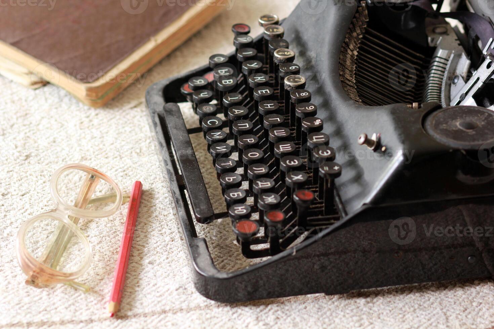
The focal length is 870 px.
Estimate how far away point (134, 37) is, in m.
0.98
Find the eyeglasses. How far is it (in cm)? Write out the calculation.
Location: (61, 229)
Endpoints: (33, 285), (96, 170)
Apparent span = sqrt((96 - 33)**2 + (285 - 170)**2) = 131 px
True span ~ 11.3 cm
Distance = focal length * true span / apparent span = 870 * 11.3 / 131 = 75.0 cm
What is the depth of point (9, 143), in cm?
88.2
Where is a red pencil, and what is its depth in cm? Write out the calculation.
Location: (125, 249)
Endpoints: (111, 316), (137, 181)
Apparent span = sqrt((137 - 111)**2 + (316 - 181)**2) = 137 px
True span ~ 11.8 cm
Distance = focal length * true span / apparent span = 870 * 11.8 / 137 = 74.9 cm
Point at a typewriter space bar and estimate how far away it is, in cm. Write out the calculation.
Location: (188, 163)
Endpoints: (168, 103), (207, 222)
Apparent span = sqrt((207 - 168)**2 + (222 - 103)**2) = 125 px
True span ~ 10.9 cm
Distance = focal length * true span / apparent span = 870 * 10.9 / 125 = 75.9 cm
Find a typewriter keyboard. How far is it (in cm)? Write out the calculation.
Location: (264, 141)
Endpoints: (238, 25), (288, 245)
Apparent span = sqrt((288 - 238)**2 + (245 - 25)**2) = 226 px
True span ~ 19.3 cm
Distance = focal length * true span / apparent span = 870 * 19.3 / 226 = 74.3 cm
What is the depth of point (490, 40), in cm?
72.9
